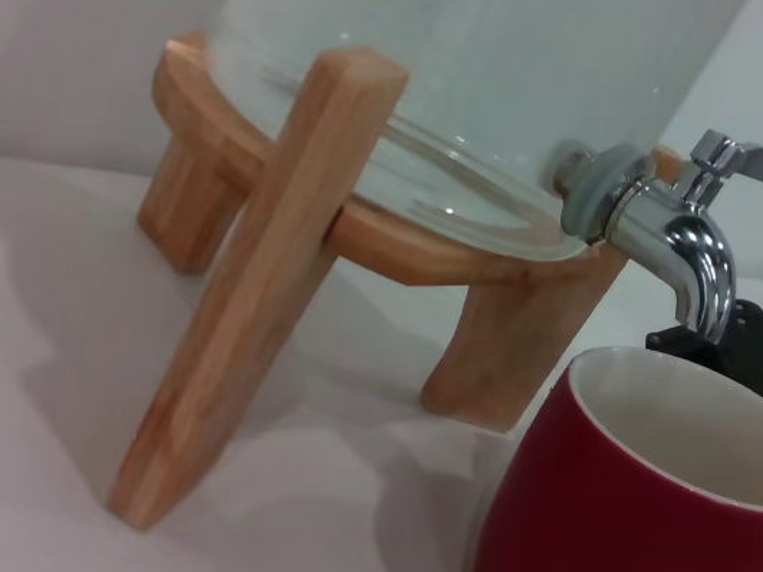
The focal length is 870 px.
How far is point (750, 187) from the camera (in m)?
0.74
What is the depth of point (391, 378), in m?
0.37
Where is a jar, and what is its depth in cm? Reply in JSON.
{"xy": [551, 15], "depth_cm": 23.4}
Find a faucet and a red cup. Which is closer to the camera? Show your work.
Faucet: pixel (658, 222), depth: about 24.2 cm
Red cup: pixel (618, 509), depth: about 21.9 cm
Compare the depths: 21.9 < 24.2
Answer: red cup
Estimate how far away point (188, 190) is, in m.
0.35
